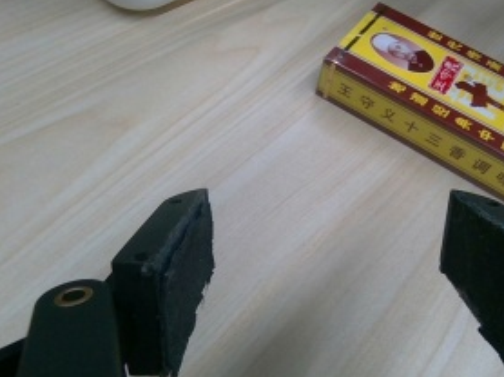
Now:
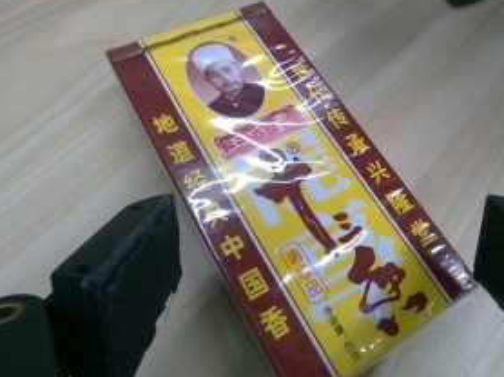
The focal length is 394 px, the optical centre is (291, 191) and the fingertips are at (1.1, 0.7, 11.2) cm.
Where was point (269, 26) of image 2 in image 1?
[398, 15]
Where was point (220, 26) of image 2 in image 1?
[372, 23]
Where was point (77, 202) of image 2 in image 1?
[251, 155]
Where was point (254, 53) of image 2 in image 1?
[403, 33]
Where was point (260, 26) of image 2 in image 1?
[393, 16]
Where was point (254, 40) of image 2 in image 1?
[397, 26]
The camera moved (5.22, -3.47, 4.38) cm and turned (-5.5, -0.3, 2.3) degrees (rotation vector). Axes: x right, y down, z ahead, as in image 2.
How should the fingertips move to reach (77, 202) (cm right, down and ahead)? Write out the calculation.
Match in image 1: (251, 155)
Lens distortion: small
With the camera's turn undone = (251, 155) rotated by (5.5, 0.3, -2.3) degrees = (250, 118)
Disparity in x = 250 - 77 = 173 px
Pixels from centre = 250 - 291 = -41 px
Depth = (focal length × move right - pixels from centre × move ahead) / disparity = (394 × 5.22 - (-41) × 4.38) / 173 = (2056.68 - (-179.58)) / 173 = 2236.26 / 173 = 12.9 cm
Right of the camera = (x - centre x) × depth / focal length = (77 - 291) × 12.9 / 394 = -7.0 cm
Down from the camera = (y - centre y) × depth / focal length = (202 - 191) × 12.9 / 394 = 0.4 cm
From the fingertips = (right, down, depth) - fingertips = (-7.0, 0.4, 12.9) - (1.1, 0.7, 11.2) = (-8.1, -0.3, 1.7) cm
Between the fingers? no
